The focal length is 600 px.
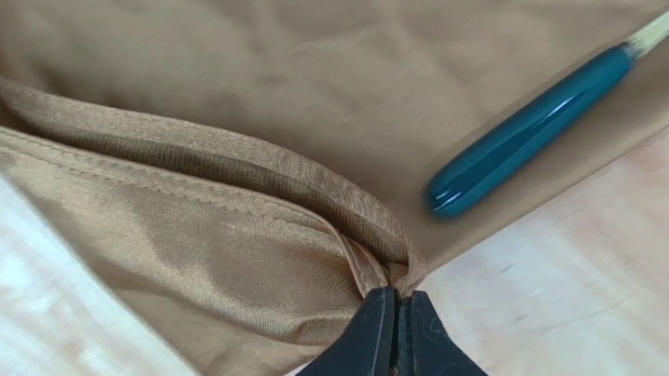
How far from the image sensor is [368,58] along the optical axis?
0.21 metres

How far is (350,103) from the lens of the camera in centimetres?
21.0

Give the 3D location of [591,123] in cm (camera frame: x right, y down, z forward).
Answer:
(9.1, -2.3, 20.6)

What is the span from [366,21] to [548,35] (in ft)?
0.21

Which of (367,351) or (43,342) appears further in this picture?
(43,342)

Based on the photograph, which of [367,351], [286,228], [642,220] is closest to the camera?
[367,351]

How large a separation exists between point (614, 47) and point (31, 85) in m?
0.20

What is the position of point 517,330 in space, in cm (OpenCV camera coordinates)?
(6.9, 5.4, 21.7)

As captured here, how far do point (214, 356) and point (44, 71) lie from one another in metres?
0.11

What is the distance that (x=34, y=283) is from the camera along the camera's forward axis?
0.730 feet

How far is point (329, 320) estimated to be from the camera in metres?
0.19

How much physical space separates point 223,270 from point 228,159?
0.114 feet

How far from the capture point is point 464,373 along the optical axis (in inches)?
3.49

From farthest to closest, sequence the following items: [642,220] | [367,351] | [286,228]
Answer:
[642,220] > [286,228] > [367,351]

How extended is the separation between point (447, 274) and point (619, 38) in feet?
0.34

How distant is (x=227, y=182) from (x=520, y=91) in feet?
0.34

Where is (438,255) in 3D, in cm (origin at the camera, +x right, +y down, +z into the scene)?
(3.8, 2.4, 21.1)

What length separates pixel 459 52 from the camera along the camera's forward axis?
0.21 metres

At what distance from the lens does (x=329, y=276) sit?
19.0cm

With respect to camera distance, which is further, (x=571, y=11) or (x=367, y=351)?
(x=571, y=11)

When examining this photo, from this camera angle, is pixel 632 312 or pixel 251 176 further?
pixel 632 312

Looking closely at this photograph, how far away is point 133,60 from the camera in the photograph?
0.21m

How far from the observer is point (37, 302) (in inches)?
8.79
